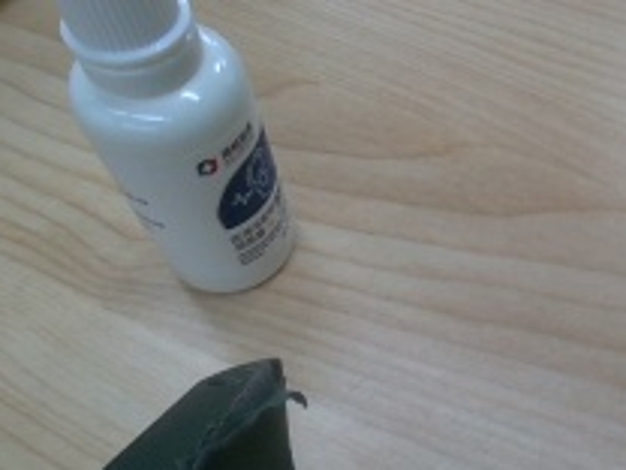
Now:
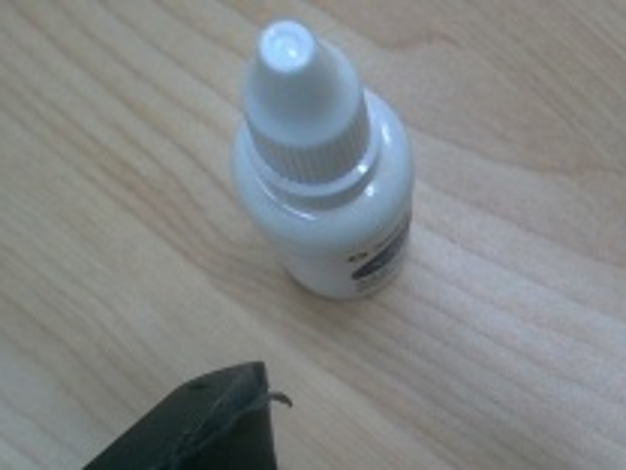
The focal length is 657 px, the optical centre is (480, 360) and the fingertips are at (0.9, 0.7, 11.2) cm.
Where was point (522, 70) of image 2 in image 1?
[378, 91]
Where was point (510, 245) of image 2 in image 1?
[394, 219]
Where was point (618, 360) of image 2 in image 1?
[535, 295]
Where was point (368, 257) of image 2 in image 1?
[223, 175]
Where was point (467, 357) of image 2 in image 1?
[375, 321]
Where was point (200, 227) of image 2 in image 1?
[89, 261]
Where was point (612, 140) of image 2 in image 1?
[472, 123]
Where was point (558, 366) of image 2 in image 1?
[474, 312]
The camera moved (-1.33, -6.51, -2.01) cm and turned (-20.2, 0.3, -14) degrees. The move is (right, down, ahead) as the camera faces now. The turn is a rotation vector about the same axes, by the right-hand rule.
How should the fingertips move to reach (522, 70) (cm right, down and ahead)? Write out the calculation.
Match in image 1: (378, 91)
Lens distortion: small
Corrected for the turn = (378, 91) rotated by (20.2, -0.3, 14) degrees = (467, -264)
Disparity in y = -264 - 70 = -334 px
Pixels from centre = -264 - 360 = -624 px
Depth = (focal length × move down - pixels from centre × move ahead) / disparity = (657 × (-6.51) - (-624) × (-2.01)) / (-334) = (-4277.07 - 1254.24) / (-334) = -5531.31 / (-334) = 16.6 cm
Right of the camera = (x - centre x) × depth / focal length = (522 - 480) × 16.6 / 657 = 1.1 cm
Down from the camera = (y - centre y) × depth / focal length = (70 - 360) × 16.6 / 657 = -7.3 cm
Offset = (right, down, depth) - fingertips = (1.1, -7.3, 16.6) - (0.9, 0.7, 11.2) = (0.2, -8.0, 5.4) cm
Would the fingertips close on that exact spot? no
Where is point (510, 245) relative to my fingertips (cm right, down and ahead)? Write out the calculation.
Match in image 1: (394, 219)
Lens distortion: small
Corrected for the turn = (394, 219) rotated by (20.2, -0.3, 14) degrees = (450, -75)
Disparity in y = -75 - 245 = -320 px
Pixels from centre = -75 - 360 = -435 px
Depth = (focal length × move down - pixels from centre × move ahead) / disparity = (657 × (-6.51) - (-435) × (-2.01)) / (-320) = (-4277.07 - 874.35) / (-320) = -5151.42 / (-320) = 16.1 cm
Right of the camera = (x - centre x) × depth / focal length = (510 - 480) × 16.1 / 657 = 0.7 cm
Down from the camera = (y - centre y) × depth / focal length = (245 - 360) × 16.1 / 657 = -2.8 cm
Offset = (right, down, depth) - fingertips = (0.7, -2.8, 16.1) - (0.9, 0.7, 11.2) = (-0.2, -3.5, 4.9) cm
Would the fingertips close on that exact spot? no
